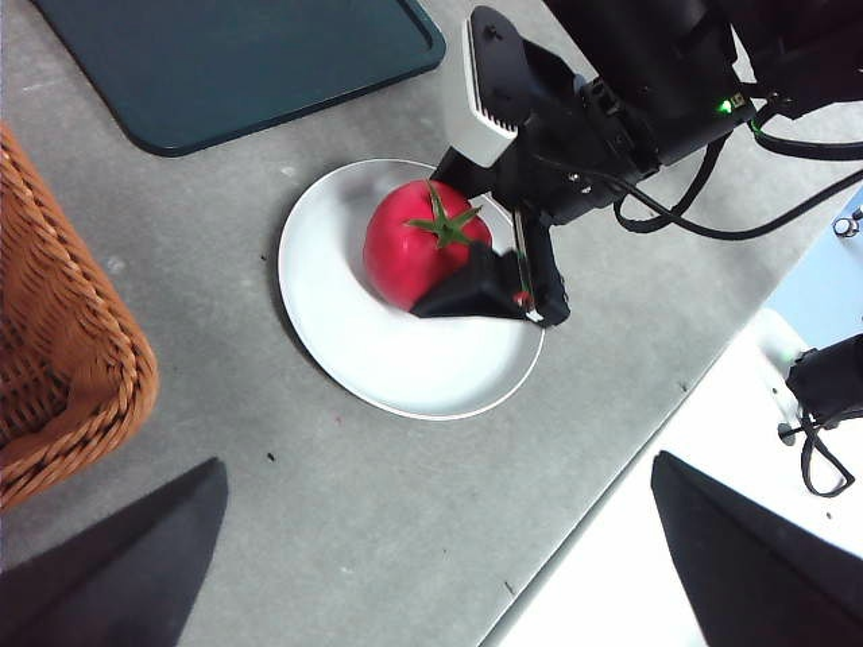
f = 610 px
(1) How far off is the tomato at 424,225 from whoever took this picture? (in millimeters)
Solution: 341 mm
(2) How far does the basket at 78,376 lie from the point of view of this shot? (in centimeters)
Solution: 28.8 cm
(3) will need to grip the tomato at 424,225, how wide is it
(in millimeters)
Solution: 73 mm
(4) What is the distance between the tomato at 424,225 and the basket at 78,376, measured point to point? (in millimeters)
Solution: 186 mm
